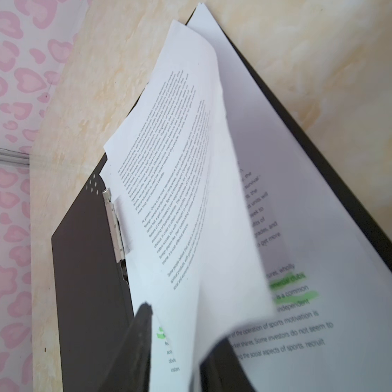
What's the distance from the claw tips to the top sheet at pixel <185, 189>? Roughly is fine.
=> 13 cm.
